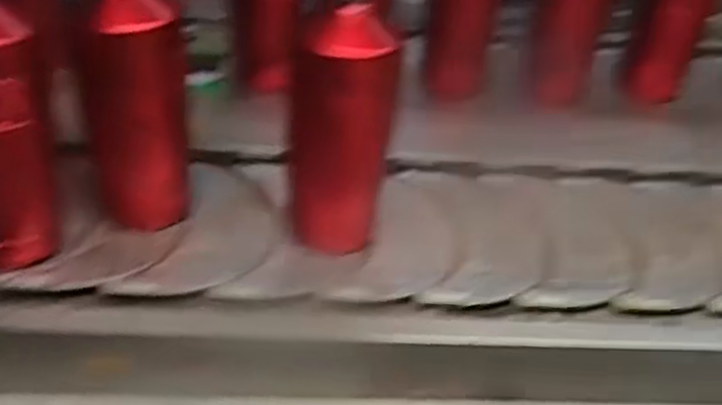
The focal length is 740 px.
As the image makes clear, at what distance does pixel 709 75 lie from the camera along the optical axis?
0.934 m

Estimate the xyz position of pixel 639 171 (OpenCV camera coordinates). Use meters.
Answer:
(0.278, -0.031, 0.733)

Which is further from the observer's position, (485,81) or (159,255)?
(485,81)

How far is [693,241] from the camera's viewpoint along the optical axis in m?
0.651

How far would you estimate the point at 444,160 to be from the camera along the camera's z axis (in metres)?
0.710

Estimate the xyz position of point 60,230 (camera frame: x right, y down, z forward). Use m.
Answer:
(-0.242, 0.023, 0.595)

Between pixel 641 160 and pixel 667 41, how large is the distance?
17.3 centimetres

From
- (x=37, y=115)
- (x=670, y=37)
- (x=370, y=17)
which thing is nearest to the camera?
(x=370, y=17)

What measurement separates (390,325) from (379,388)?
4.5 centimetres

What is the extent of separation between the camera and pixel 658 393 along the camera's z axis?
1.865 ft

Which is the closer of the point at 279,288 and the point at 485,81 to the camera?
the point at 279,288

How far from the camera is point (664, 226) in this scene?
2.182 feet

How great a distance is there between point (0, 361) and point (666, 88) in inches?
29.05

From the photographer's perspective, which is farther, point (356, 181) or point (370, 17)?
point (356, 181)

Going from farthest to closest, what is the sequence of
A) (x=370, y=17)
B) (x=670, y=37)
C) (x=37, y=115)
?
(x=670, y=37) → (x=37, y=115) → (x=370, y=17)

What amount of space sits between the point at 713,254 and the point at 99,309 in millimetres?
510

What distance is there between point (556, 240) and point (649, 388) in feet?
0.466

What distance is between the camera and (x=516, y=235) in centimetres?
64.3

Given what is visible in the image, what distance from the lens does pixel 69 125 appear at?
590 millimetres

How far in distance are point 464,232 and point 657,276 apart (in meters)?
0.162

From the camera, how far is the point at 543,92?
2.655 ft

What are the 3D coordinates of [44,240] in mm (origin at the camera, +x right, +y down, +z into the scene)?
(-248, 30, 581)

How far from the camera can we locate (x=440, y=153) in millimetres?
713
